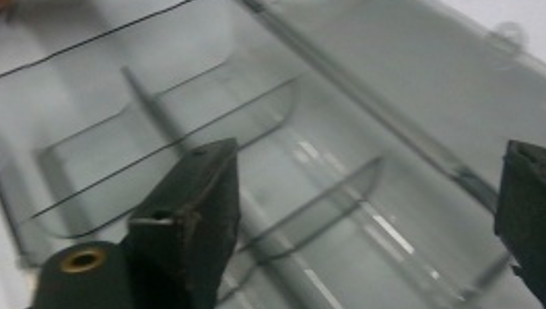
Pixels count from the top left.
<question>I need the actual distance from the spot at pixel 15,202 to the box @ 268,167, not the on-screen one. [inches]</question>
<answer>3.8 in.</answer>
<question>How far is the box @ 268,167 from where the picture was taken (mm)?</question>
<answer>206 mm.</answer>
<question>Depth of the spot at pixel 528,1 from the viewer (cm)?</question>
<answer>27.1 cm.</answer>
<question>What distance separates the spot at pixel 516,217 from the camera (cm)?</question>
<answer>8.6 cm.</answer>
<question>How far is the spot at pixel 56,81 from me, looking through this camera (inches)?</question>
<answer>8.2 in.</answer>
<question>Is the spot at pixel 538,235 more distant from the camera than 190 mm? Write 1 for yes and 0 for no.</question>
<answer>0</answer>
